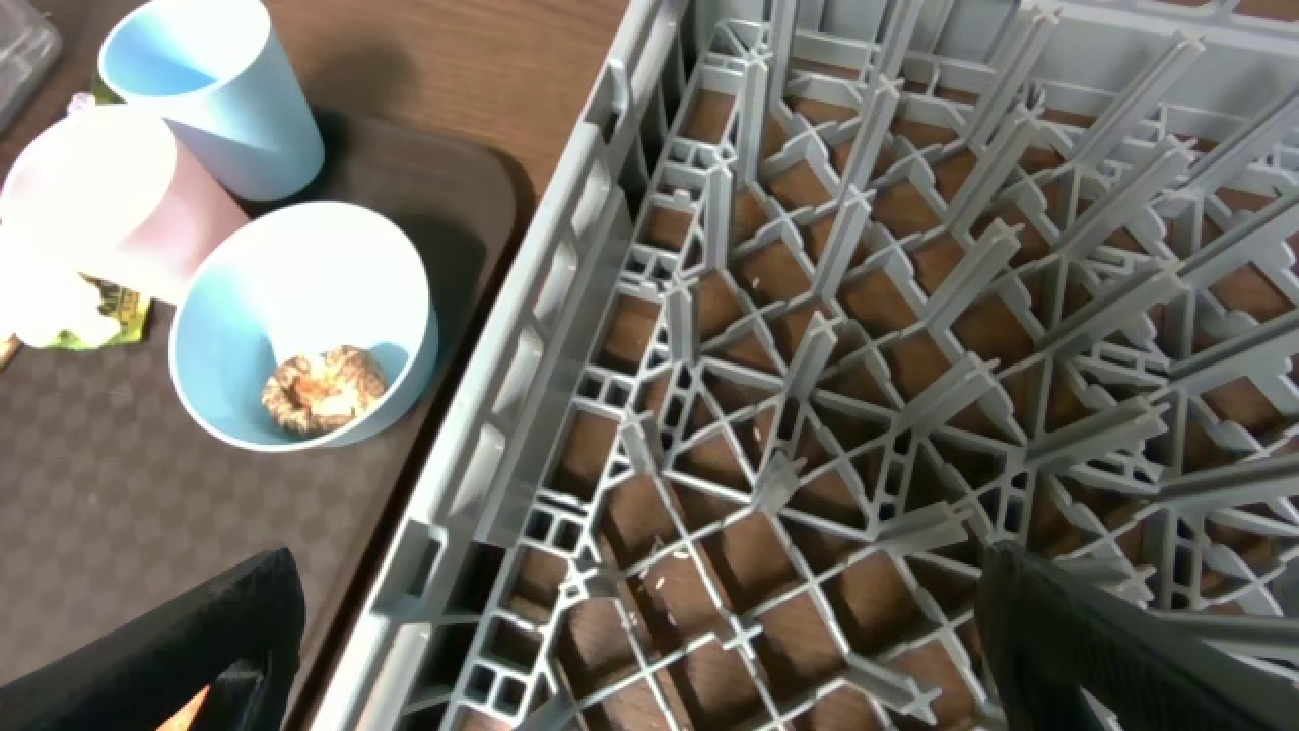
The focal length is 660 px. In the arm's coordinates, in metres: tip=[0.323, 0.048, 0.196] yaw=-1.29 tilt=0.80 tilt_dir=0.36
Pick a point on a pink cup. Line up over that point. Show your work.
Pink cup: pixel (114, 204)
Going straight down, the gripper lands at: (683, 615)
Offset right in the image: about -0.237 m
Offset up in the image: about 0.160 m
Image right, in the arm's axes = (cos(yaw), sin(yaw)) = (cos(-1.29), sin(-1.29)) = (0.277, -0.961)
Image up, in the arm's axes = (-sin(yaw), cos(yaw)) = (0.961, 0.277)
Move = offset right * image right + offset up * image up = -0.237 * (0.277, -0.961) + 0.160 * (0.961, 0.277) = (0.088, 0.272) m
Goal = tip + move = (0.323, 0.048) + (0.088, 0.272) = (0.411, 0.320) m
Length of the move = sqrt(0.088^2 + 0.272^2) = 0.286 m
Lined up to begin with (within 0.02 m)? 0.286 >= 0.02, so no
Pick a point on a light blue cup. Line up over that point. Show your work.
Light blue cup: pixel (309, 285)
Going straight down, the gripper lands at: (683, 615)
Offset right in the image: about -0.186 m
Offset up in the image: about 0.153 m
Image right, in the arm's axes = (cos(yaw), sin(yaw)) = (cos(-1.29), sin(-1.29)) = (0.277, -0.961)
Image up, in the arm's axes = (-sin(yaw), cos(yaw)) = (0.961, 0.277)
Move = offset right * image right + offset up * image up = -0.186 * (0.277, -0.961) + 0.153 * (0.961, 0.277) = (0.096, 0.221) m
Goal = tip + move = (0.323, 0.048) + (0.096, 0.221) = (0.419, 0.269) m
Length of the move = sqrt(0.096^2 + 0.221^2) = 0.241 m
Lined up to begin with (within 0.02 m)? 0.241 >= 0.02, so no
